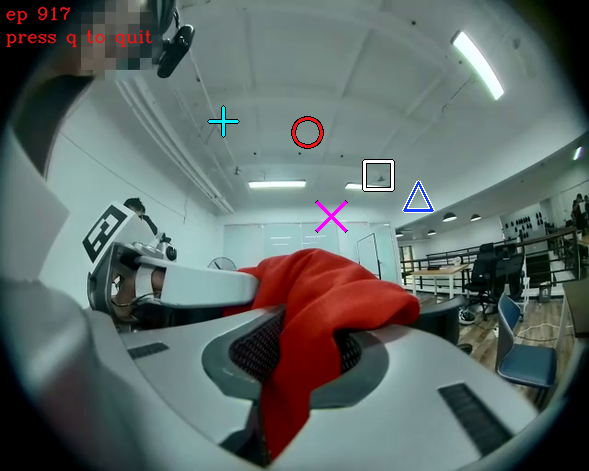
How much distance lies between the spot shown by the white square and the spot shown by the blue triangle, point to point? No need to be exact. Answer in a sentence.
The spot shown by the blue triangle lies at a distance from the spot shown by the white square of about 1.4 meters.
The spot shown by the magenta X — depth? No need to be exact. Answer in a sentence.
The camera is separated from the spot shown by the magenta X by 4.1 meters.
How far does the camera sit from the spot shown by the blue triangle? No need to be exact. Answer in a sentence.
By my estimate, the spot shown by the blue triangle is 3.3 meters from the camera.
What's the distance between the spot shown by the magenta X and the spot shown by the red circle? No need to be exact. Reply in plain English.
Straight-line distance, the spot shown by the magenta X to the spot shown by the red circle: 2.4 meters.
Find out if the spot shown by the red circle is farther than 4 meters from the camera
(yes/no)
No
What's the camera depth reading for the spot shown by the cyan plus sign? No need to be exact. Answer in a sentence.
Along the camera's viewing axis, the spot shown by the cyan plus sign is 2.0 meters out.
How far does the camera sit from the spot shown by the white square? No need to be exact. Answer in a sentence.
From where the picture was taken, the spot shown by the white square is about 3.6 meters away.
